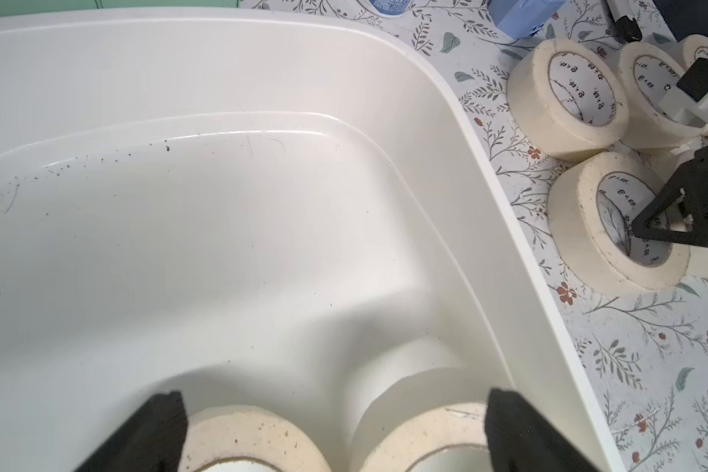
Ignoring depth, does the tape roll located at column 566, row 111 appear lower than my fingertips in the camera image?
No.
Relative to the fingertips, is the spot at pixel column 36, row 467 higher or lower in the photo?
In the photo, the spot at pixel column 36, row 467 appears lower than the fingertips.
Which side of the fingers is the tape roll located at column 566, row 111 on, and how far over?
21.9 centimeters right or so.
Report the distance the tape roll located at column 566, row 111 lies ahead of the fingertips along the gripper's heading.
The tape roll located at column 566, row 111 is 28.8 centimeters ahead.
